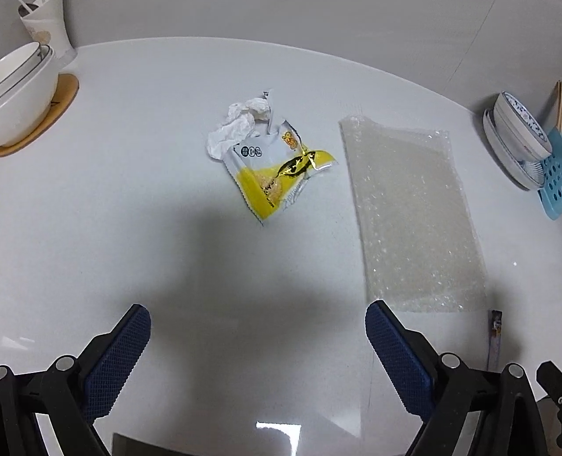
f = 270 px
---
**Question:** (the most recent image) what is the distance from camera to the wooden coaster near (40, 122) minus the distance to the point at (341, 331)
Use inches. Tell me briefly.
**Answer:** It's 1.3 in farther away.

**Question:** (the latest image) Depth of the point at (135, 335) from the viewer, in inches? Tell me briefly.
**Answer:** About 3.3 in.

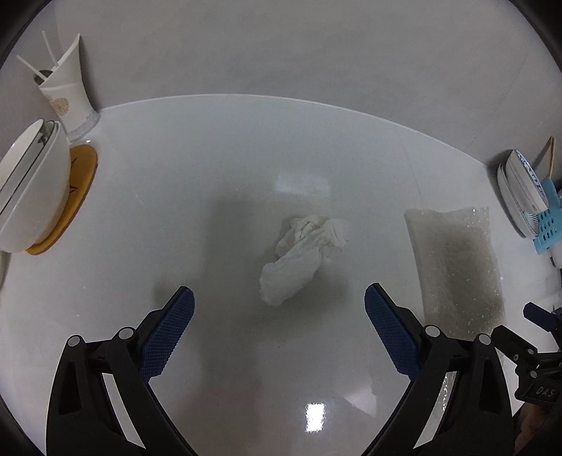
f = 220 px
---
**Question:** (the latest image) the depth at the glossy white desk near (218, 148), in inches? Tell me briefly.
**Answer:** It's roughly 8.8 in from the lens.

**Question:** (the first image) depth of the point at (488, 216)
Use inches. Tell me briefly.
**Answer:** It's 11.8 in away.

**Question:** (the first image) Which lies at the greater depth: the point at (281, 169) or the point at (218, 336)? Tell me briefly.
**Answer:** Probably the point at (281, 169).

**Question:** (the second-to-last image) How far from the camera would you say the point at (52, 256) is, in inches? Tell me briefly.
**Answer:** Around 7.3 in.

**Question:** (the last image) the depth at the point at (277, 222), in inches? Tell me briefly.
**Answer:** Around 7.4 in.

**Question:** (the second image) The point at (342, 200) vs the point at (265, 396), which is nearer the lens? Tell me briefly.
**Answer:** The point at (265, 396) sits closer.

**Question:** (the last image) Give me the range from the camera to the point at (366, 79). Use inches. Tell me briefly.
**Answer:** Estimated at 9.2 in.

